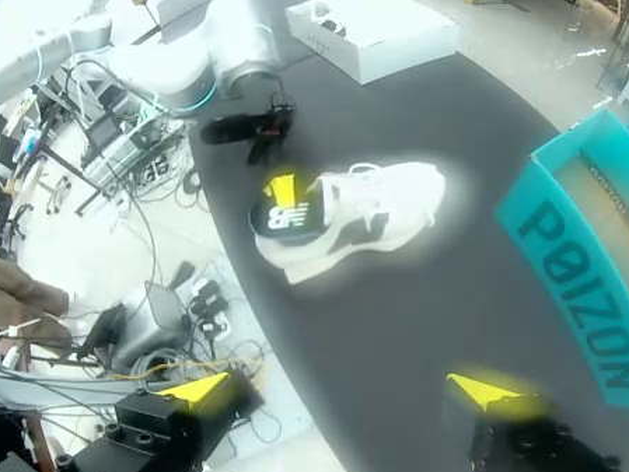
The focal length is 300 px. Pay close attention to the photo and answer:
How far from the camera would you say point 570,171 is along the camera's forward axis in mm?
408

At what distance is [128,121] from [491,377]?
8.071 feet

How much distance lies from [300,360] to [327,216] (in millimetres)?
208

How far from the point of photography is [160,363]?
1.01m

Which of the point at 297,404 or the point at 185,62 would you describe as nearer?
the point at 185,62

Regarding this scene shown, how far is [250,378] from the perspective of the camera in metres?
1.02

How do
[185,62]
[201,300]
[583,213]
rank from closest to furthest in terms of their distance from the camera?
[185,62], [583,213], [201,300]

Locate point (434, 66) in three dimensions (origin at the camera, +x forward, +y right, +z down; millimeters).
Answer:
(582, 271, -416)

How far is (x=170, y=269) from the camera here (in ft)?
4.71

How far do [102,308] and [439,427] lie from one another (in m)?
1.91

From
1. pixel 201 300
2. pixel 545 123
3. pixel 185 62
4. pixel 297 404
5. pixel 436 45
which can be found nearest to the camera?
pixel 185 62

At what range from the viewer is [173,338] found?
105.8 centimetres

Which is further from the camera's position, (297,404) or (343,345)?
(297,404)

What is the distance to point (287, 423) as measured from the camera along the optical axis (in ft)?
3.05

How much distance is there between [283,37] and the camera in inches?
29.99

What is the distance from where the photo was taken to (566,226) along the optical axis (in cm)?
26.4

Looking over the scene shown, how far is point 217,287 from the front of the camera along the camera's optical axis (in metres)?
1.17

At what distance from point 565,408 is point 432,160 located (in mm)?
475

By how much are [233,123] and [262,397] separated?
988 mm

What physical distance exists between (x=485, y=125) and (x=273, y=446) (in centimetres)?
128.4

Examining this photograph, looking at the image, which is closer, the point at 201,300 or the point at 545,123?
the point at 545,123

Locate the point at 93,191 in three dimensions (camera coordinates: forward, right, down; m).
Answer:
(1.842, -1.750, -0.412)

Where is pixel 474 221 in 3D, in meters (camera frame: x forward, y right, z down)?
(0.418, 0.249, -0.028)
